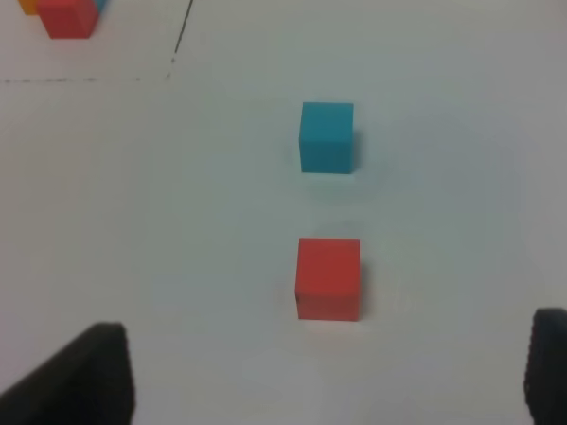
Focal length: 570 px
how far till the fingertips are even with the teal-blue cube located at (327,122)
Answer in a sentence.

Projected onto the approach axis, the distance from the fingertips to the teal-blue cube located at (327,122) comes to 32.9 cm.

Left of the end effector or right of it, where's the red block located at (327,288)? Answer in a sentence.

Relative to the end effector, the red block located at (327,288) falls on the right.

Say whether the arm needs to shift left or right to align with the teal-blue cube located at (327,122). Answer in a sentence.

Horizontally, the teal-blue cube located at (327,122) is offset from the gripper to the right.

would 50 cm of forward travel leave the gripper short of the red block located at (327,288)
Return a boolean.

false

